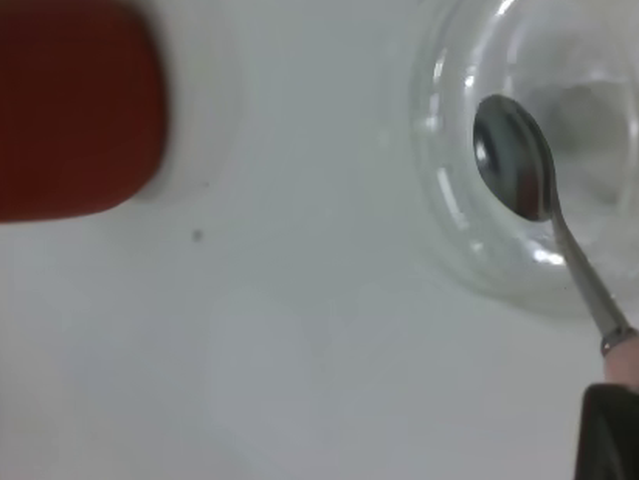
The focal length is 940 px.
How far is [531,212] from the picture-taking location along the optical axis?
8.23 inches

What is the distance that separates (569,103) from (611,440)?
0.401 feet

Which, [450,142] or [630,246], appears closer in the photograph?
[630,246]

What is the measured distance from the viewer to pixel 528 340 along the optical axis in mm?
240

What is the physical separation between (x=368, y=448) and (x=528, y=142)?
13.2cm

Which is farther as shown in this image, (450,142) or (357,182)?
(357,182)

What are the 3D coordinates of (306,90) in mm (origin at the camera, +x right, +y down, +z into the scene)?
(-4, -47, 294)

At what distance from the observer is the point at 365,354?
11.60 inches

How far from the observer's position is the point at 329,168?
292 millimetres

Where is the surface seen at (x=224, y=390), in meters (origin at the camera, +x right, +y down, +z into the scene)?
(-0.037, 0.059, 0.371)

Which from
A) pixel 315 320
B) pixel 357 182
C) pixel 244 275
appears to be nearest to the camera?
pixel 357 182

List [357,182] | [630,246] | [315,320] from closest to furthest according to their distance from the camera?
[630,246] → [357,182] → [315,320]

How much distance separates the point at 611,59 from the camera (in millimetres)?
206

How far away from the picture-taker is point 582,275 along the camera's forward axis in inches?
7.49

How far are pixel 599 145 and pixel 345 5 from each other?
0.310 feet

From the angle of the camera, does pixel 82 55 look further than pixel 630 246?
Yes

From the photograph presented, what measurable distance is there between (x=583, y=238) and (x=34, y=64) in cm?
20.4

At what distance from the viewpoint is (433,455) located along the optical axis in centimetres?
27.8

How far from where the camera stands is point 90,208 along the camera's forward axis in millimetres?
375

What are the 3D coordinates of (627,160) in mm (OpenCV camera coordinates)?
(67, -17, 207)

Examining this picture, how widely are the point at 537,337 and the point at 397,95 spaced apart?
0.249 feet

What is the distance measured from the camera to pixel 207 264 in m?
0.364

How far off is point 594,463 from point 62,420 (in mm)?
445
